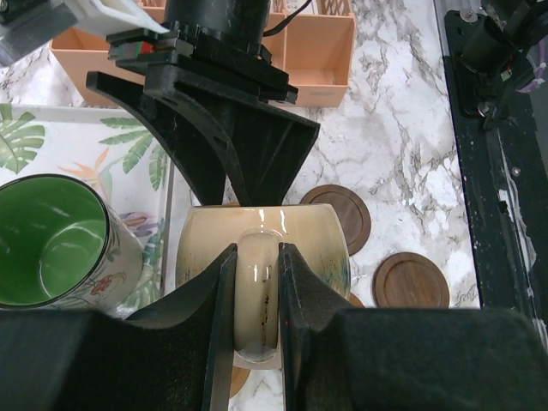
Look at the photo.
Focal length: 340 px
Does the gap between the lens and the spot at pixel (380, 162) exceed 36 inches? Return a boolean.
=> False
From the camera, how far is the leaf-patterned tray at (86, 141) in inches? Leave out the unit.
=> 15.5
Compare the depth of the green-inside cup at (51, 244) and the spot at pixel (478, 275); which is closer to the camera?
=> green-inside cup at (51, 244)
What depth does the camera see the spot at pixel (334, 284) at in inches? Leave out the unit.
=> 6.6
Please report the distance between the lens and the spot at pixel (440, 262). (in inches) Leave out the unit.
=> 15.6
